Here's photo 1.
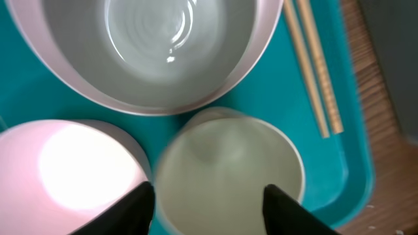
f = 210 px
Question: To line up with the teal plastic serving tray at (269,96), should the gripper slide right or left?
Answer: right

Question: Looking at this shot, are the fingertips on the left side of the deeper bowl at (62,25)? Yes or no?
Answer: no

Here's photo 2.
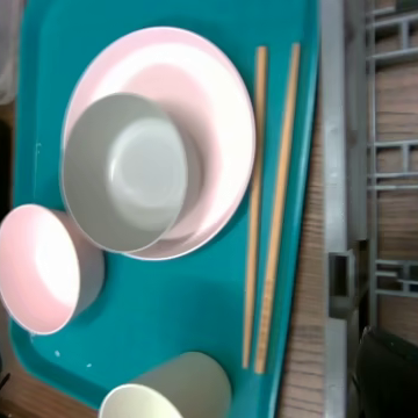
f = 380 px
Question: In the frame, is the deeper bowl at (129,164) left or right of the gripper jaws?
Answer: left

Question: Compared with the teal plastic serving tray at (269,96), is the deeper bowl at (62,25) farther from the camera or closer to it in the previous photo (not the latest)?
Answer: closer

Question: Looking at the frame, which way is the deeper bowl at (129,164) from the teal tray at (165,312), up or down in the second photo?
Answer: up

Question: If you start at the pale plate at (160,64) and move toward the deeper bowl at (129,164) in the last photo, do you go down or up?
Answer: down

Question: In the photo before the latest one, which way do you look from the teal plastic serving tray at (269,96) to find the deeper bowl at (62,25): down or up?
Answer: up

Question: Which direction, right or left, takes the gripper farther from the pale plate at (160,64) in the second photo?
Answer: right

